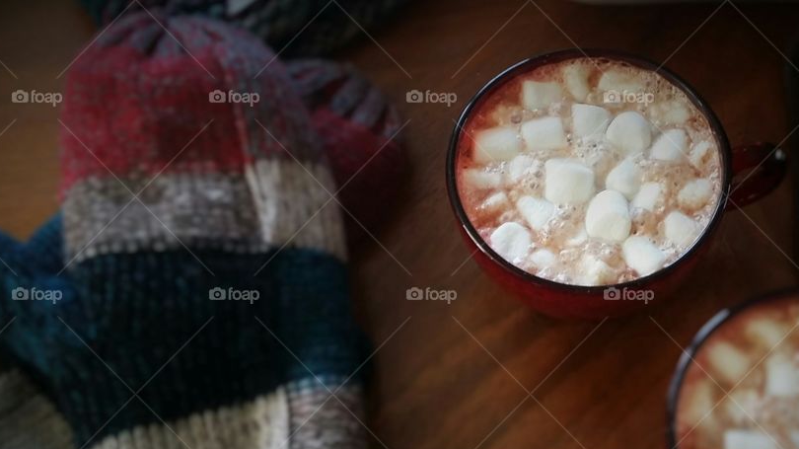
| estimated depth of the red ceramic mug seen at [600, 301] | 45.2 centimetres. |
| camera depth of the point at [140, 399] | 46.9 centimetres. |
| estimated depth of the hot cocoa seen at [590, 172] | 46.7 centimetres. |
| distance between the mug rim seen at [591, 56] and the point at [286, 394] | 14.6 centimetres. |
